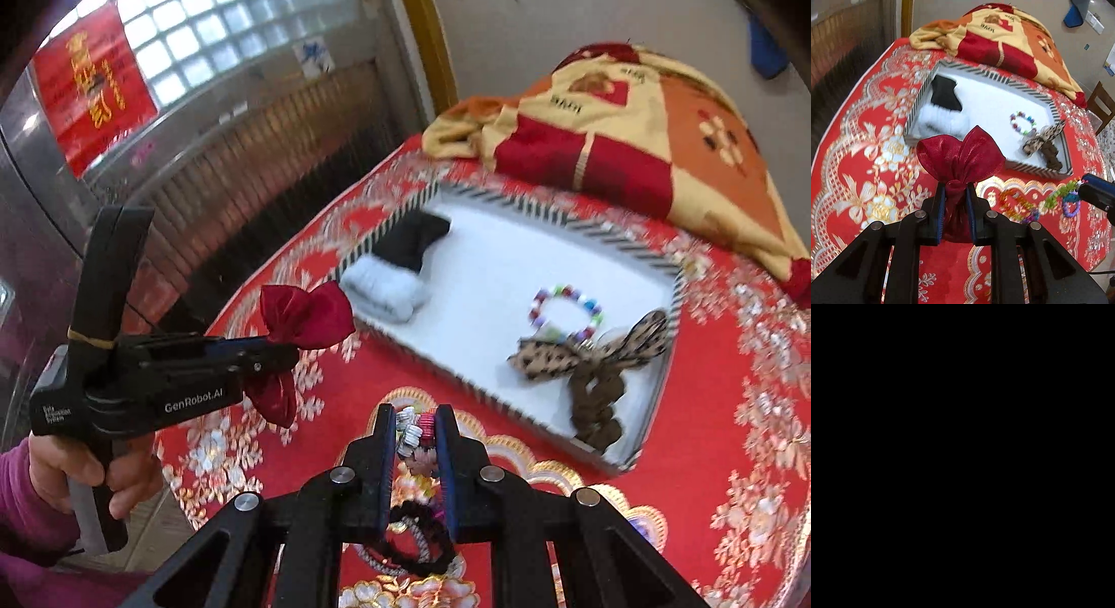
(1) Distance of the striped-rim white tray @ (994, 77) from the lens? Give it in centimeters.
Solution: 31.9
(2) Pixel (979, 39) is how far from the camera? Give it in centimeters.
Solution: 37.1
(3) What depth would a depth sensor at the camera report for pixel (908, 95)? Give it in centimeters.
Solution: 26.7
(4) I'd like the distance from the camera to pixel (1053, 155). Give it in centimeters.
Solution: 25.4
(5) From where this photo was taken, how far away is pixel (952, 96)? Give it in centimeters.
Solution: 23.0
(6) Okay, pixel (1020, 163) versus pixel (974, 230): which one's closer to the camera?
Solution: pixel (974, 230)
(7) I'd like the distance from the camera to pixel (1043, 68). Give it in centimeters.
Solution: 39.9
